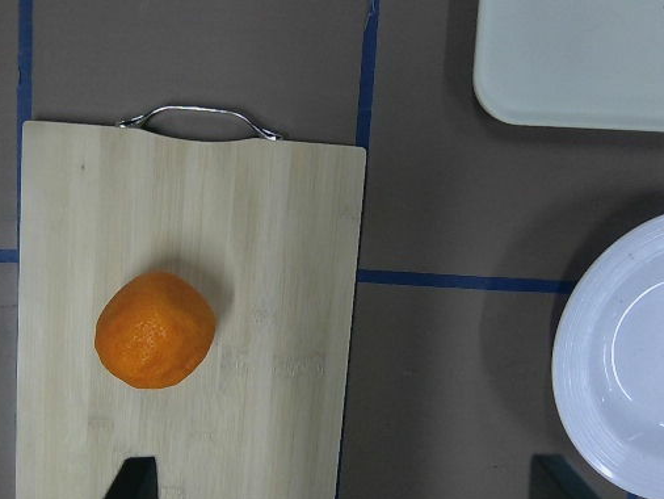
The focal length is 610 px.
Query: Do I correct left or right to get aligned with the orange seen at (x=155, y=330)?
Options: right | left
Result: left
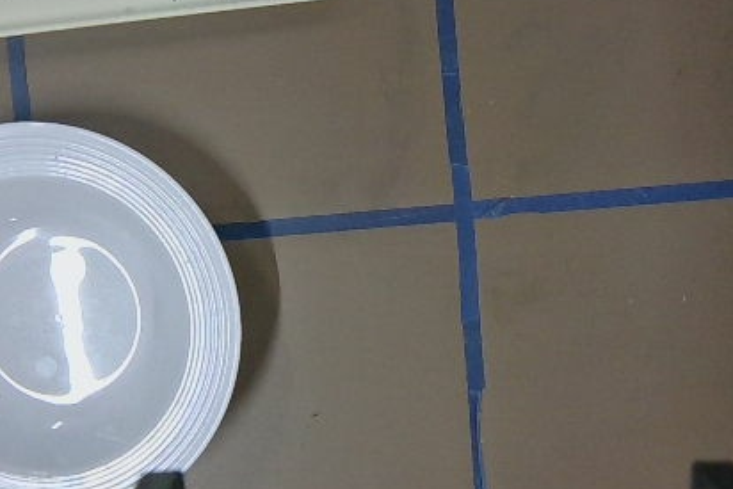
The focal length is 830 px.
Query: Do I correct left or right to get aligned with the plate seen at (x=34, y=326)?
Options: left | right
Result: left
